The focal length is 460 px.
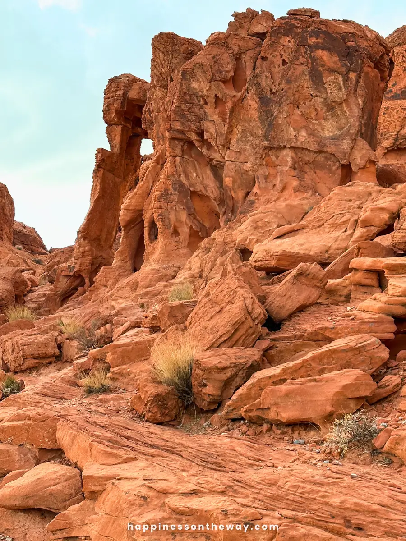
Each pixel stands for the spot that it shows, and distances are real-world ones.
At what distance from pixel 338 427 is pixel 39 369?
8914 mm

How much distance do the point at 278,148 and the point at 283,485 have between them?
13510mm

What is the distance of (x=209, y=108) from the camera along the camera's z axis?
1703 centimetres

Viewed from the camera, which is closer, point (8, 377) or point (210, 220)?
point (8, 377)

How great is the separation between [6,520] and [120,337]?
5617 mm

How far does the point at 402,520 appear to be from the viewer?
338 centimetres

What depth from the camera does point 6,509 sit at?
498 cm

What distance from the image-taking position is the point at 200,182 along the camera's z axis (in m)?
18.0

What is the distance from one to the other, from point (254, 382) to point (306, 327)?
72.0 inches

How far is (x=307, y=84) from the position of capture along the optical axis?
51.0 ft

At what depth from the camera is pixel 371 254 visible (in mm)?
8680

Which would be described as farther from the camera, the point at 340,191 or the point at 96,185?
the point at 96,185

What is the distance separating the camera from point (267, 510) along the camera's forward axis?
366cm

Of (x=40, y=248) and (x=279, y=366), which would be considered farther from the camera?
(x=40, y=248)

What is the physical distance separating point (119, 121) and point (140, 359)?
19.0 metres

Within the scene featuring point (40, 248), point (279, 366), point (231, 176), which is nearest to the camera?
point (279, 366)

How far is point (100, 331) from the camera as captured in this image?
1265 cm

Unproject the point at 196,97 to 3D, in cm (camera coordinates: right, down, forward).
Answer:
(-24, -645, 1723)

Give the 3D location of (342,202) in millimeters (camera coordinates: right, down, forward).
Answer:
(3694, -1814, 12266)

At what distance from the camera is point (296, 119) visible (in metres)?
15.7

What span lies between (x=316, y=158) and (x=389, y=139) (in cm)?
1631

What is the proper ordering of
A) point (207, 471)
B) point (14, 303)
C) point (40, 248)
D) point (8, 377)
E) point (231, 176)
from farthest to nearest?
1. point (40, 248)
2. point (14, 303)
3. point (231, 176)
4. point (8, 377)
5. point (207, 471)

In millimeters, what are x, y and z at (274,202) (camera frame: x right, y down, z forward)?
(2360, -2270, 15352)
